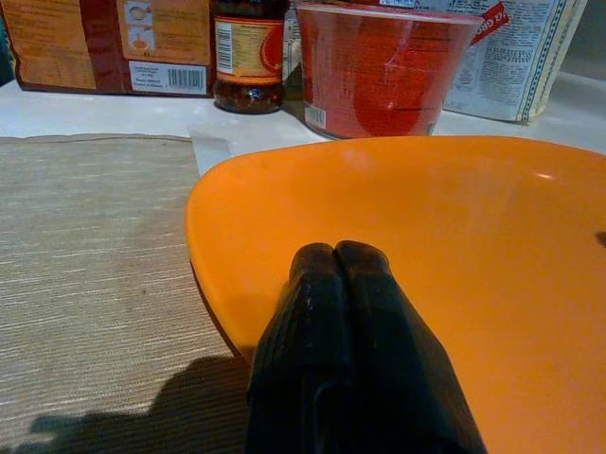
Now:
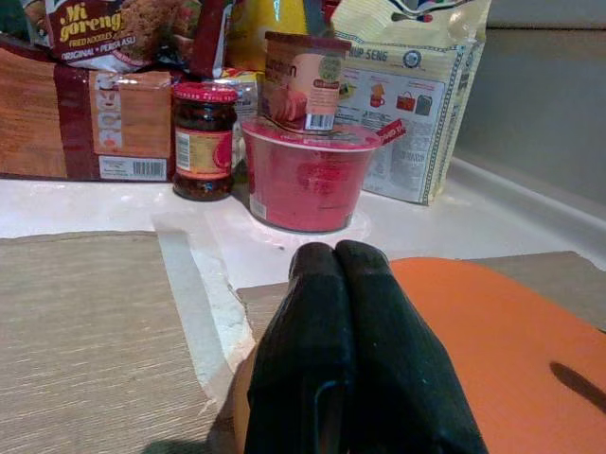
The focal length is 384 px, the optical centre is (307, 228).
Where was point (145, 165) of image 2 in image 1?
[182, 73]
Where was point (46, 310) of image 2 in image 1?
[45, 209]
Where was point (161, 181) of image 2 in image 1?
[201, 95]
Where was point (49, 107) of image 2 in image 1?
out of view
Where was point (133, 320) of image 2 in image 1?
[152, 224]
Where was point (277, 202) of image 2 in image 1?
[341, 103]
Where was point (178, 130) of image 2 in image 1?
[218, 21]
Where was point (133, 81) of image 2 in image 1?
out of view
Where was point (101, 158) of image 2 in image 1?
[132, 64]
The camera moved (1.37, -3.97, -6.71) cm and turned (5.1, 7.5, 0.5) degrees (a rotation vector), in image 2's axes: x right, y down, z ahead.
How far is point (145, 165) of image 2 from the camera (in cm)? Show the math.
Match in image 1: (182, 73)
Lens distortion: small
Corrected for the turn = (182, 73) rotated by (-5.1, -7.5, -0.5) degrees = (127, 106)
Parallax in y = 106 - 165 = -59 px
Pixels from centre = 106 - 228 = -122 px
Depth = (focal length * move down - pixels from centre * move ahead) / parallax = (384 * (-3.97) - (-122) * (-6.71)) / (-59) = (-1524.48 - 818.62) / (-59) = -2343.1 / (-59) = 39.7 cm
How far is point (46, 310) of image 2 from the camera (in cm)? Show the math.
Match in image 1: (45, 209)
Lens distortion: small
Corrected for the turn = (45, 209) rotated by (-5.1, -7.5, -0.5) degrees = (-36, 246)
Parallax in x = -36 - 46 = -82 px
Pixels from centre = -36 - 307 = -343 px
Depth = (focal length * move right - pixels from centre * move ahead) / parallax = (384 * 1.37 - (-343) * (-6.71)) / (-82) = (526.08 - 2301.53) / (-82) = -1775.45 / (-82) = 21.7 cm
